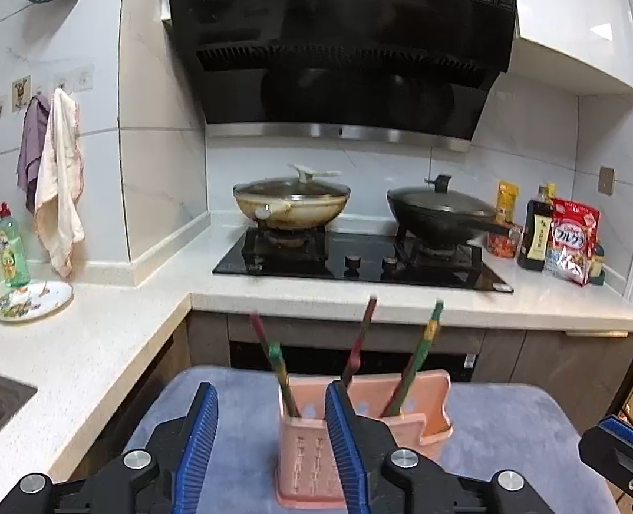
Give the depth of pixel (238, 317) relative to the camera. Report lengths in centimeters. Just the number. Answer: 76.1
Could you estimate how far pixel (33, 57) is from the camera, in centimeters? Just the number. Answer: 57.4
Pixel (290, 119): more than 53 centimetres from the lens or not? Answer: Yes.
